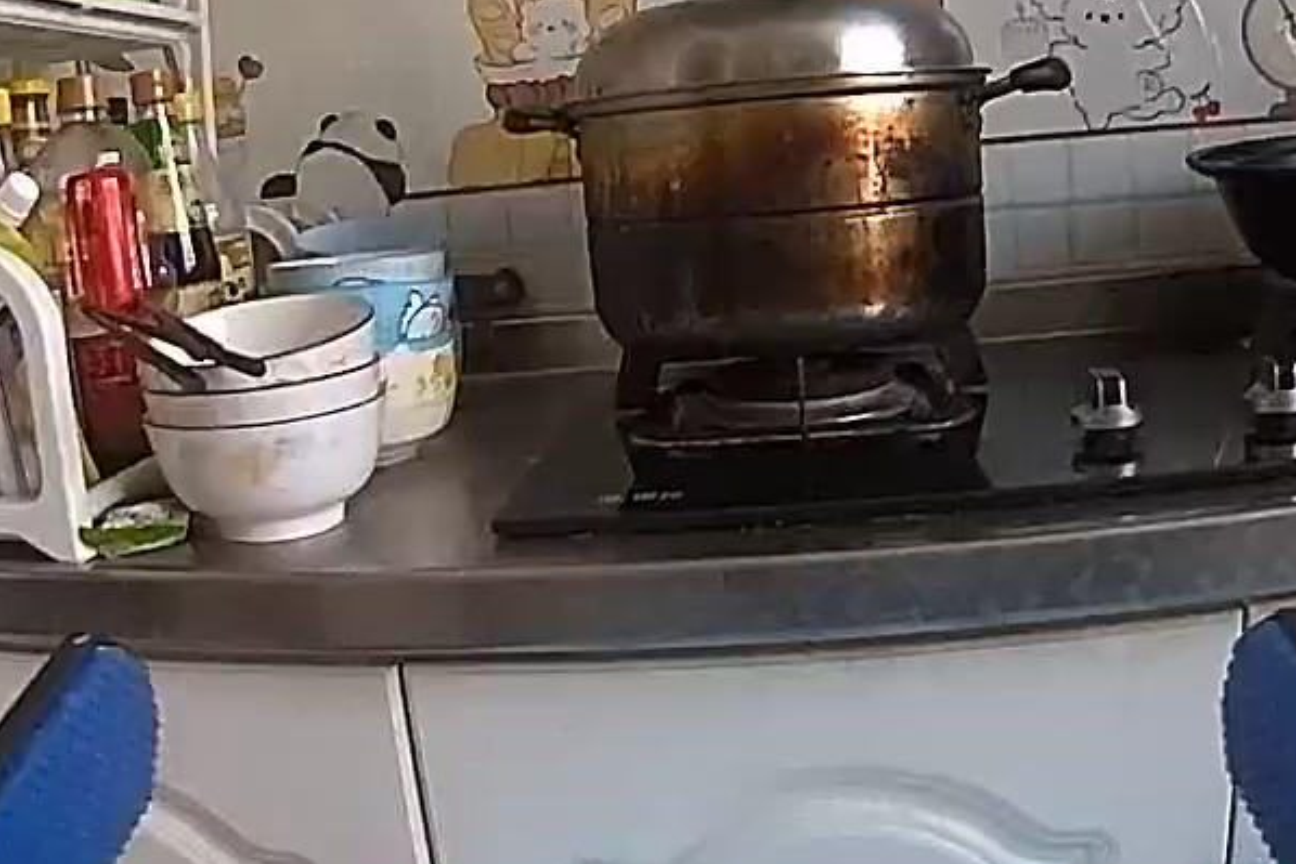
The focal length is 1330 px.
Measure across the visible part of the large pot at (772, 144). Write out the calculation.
True size: about 27.2 cm
Edges: (574, 81), (986, 266)
Apparent size = sqrt((986 - 574)^2 + (266 - 81)^2) = 452 px
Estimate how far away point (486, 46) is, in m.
1.109
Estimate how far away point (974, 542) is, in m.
0.559
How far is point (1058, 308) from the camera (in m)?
1.067
